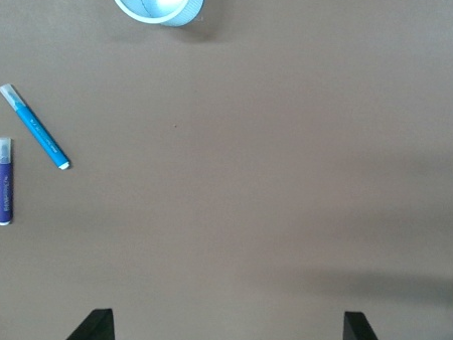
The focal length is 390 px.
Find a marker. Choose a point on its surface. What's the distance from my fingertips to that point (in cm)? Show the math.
Where the fingertips would meet: at (233, 321), depth ≈ 16.4 cm
Marker: at (9, 93), depth ≈ 51.9 cm
Forward = object depth − fingertip depth = 51.9 − 16.4 = 35.5 cm
Right of the fingertips ≈ -32.5 cm
Down from the fingertips ≈ -17.6 cm
Straight-line distance = √(forward² + right² + down²) = √(35.5² + (-32.5)² + (-17.6)²) = 51.2 cm
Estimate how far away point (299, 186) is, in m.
0.562
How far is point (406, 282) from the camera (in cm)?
60.8
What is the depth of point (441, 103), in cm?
52.8
